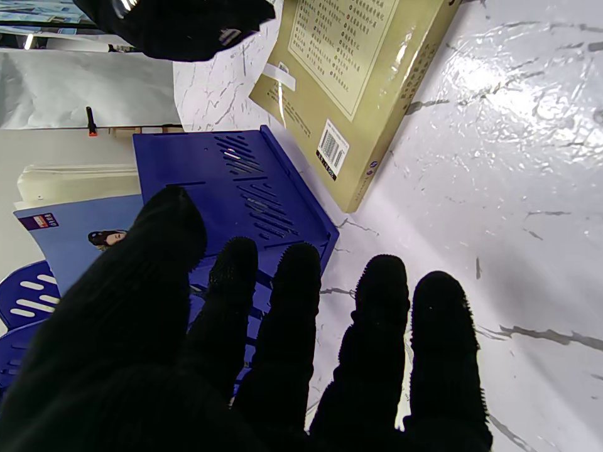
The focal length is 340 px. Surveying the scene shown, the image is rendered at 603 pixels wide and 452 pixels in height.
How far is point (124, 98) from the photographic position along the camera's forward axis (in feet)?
7.132

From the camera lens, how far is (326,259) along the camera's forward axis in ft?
0.862

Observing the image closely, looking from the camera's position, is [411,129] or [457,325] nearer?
[457,325]

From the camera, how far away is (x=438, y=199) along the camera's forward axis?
6.56 inches

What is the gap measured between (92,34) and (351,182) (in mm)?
1653

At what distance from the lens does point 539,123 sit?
125 mm

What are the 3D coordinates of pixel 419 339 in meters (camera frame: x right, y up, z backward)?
(0.039, -0.038, -0.116)

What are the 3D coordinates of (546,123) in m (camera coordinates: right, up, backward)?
(0.082, 0.034, -0.123)

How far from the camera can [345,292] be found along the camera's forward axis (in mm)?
249

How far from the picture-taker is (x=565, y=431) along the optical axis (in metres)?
0.128

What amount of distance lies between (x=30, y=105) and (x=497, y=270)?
265.2cm

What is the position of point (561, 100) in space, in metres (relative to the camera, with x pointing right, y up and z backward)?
(0.083, 0.040, -0.118)

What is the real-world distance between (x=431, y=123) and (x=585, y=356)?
0.106 meters

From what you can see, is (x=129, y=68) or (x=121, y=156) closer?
(x=121, y=156)

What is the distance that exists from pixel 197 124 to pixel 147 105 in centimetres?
180.8

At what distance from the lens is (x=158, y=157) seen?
0.282 m

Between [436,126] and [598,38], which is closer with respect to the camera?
[598,38]

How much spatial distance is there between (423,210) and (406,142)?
3.6cm

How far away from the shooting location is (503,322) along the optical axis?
145 mm

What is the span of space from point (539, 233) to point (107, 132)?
3.983ft

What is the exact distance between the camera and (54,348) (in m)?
0.050

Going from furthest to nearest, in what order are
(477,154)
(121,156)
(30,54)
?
1. (30,54)
2. (121,156)
3. (477,154)

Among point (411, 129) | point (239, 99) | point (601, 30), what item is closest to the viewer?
point (601, 30)
